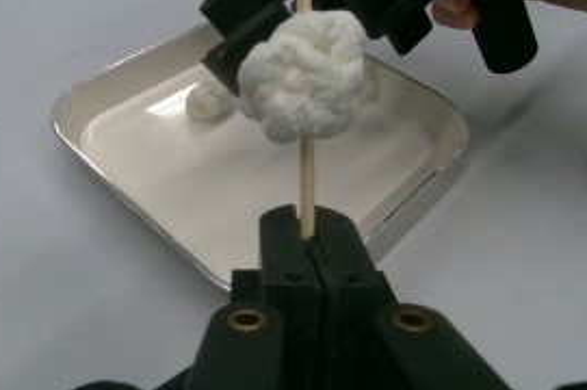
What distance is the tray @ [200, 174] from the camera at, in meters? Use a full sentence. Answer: The tray @ [200, 174] has a depth from the camera of 0.209 m.
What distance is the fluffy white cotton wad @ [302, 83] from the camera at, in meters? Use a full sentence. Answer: The fluffy white cotton wad @ [302, 83] has a depth from the camera of 0.090 m.
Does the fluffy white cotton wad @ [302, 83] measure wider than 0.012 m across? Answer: yep
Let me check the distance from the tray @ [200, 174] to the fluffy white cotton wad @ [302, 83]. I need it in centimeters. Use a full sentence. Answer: From the tray @ [200, 174] to the fluffy white cotton wad @ [302, 83] it is 12.3 cm.
